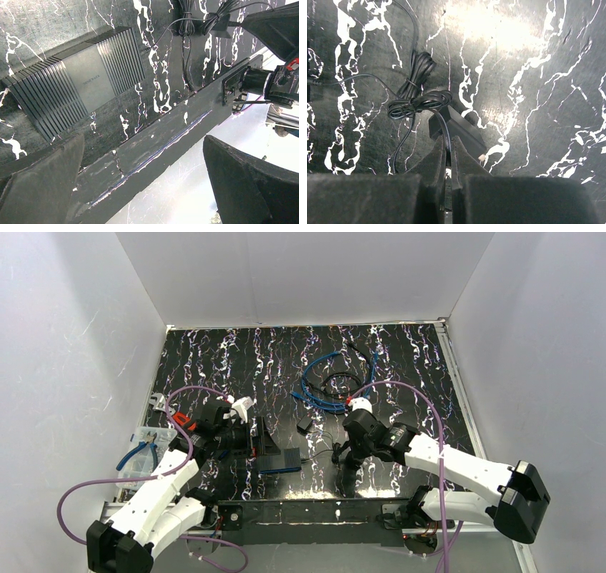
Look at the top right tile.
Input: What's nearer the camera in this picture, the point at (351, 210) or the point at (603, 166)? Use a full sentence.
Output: The point at (351, 210) and the point at (603, 166) differ in depth, and the closer of them is the point at (351, 210).
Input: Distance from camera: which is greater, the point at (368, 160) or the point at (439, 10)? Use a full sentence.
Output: Between the point at (368, 160) and the point at (439, 10), the more distant from the lens is the point at (368, 160).
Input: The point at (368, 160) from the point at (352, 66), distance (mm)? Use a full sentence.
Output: As the crow flies, the point at (368, 160) to the point at (352, 66) is 110 millimeters.
